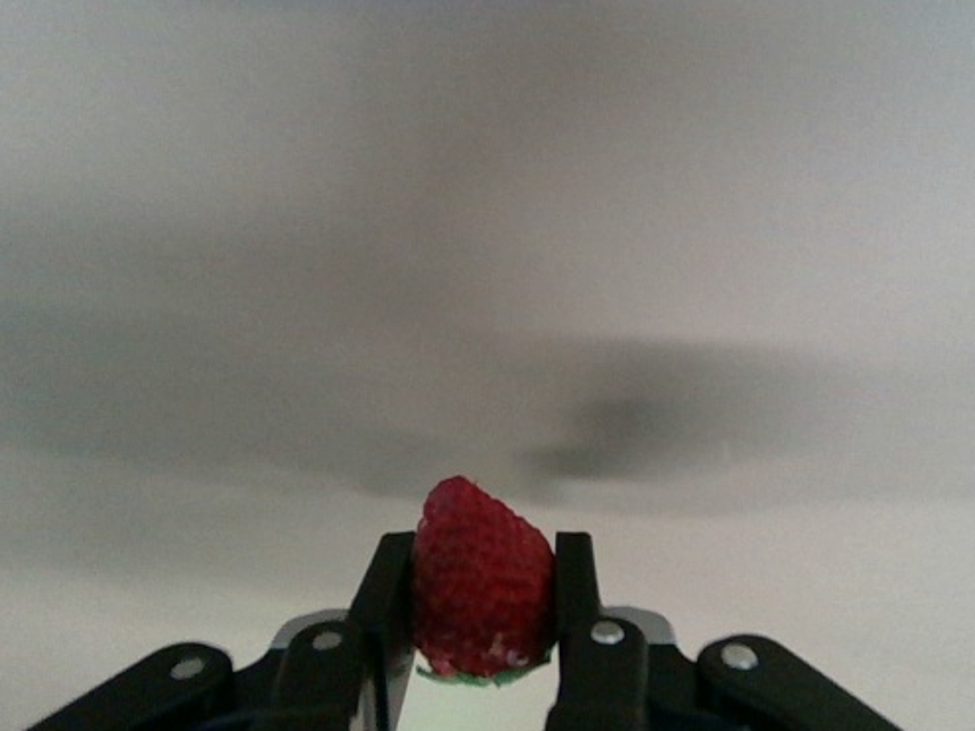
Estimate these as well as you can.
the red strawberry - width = 25 mm
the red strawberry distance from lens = 133 mm
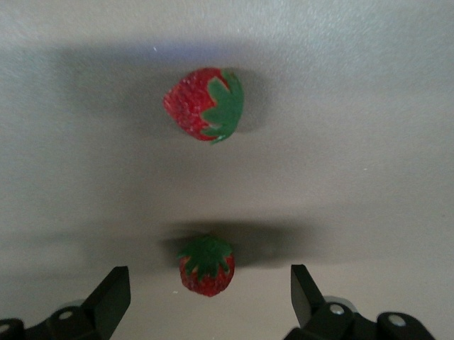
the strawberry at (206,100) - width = 32 mm
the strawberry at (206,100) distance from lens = 111 mm
